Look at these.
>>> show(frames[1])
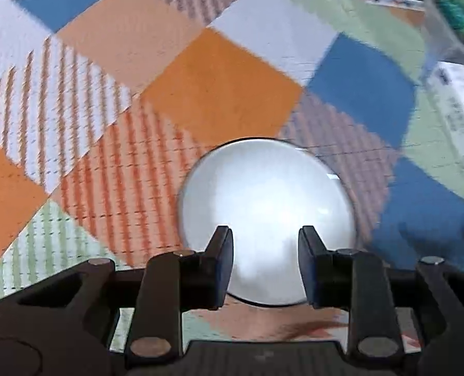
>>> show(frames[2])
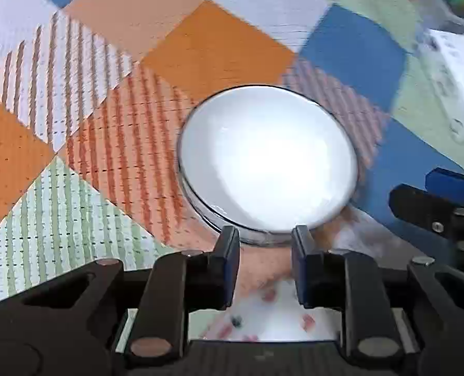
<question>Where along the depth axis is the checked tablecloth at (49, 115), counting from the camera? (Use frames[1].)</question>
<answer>30.6 centimeters</answer>
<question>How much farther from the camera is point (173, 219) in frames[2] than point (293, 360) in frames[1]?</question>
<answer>24.5 centimeters</answer>
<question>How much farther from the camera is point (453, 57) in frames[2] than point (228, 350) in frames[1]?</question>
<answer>31.5 centimeters</answer>
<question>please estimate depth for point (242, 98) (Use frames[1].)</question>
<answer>36.0 centimeters</answer>
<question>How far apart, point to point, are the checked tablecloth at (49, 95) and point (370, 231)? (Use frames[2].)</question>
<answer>31.7 centimeters</answer>
